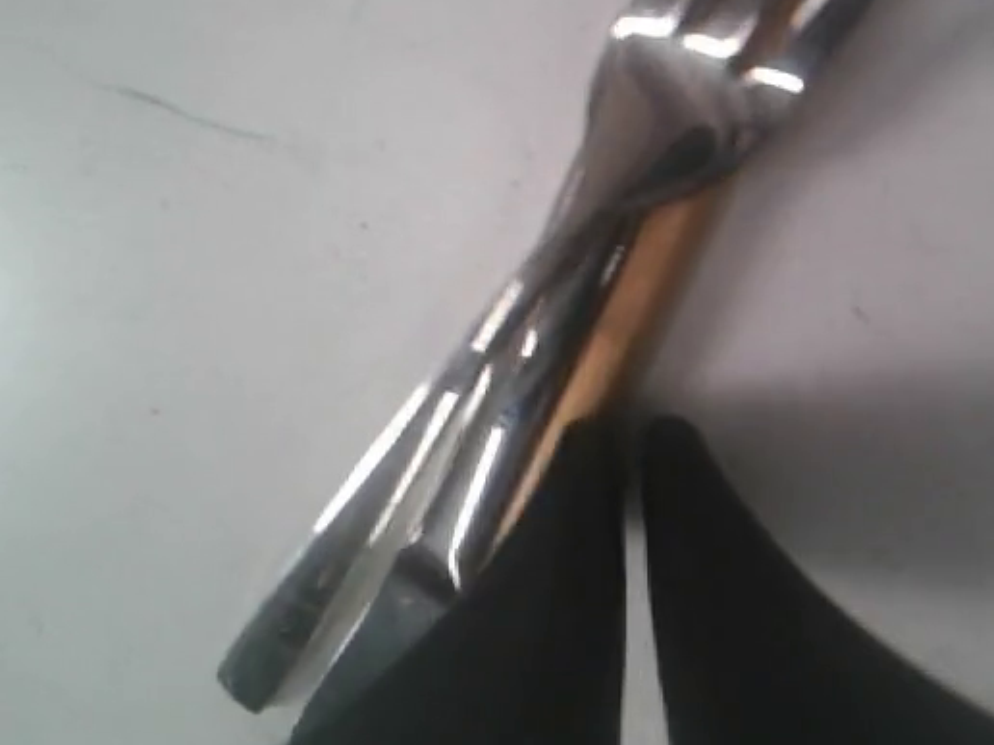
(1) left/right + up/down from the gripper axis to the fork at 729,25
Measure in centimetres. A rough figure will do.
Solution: You'd move 1 cm right and 6 cm up.
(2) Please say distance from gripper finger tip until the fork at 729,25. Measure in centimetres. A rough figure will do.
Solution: Looks like 6 cm.
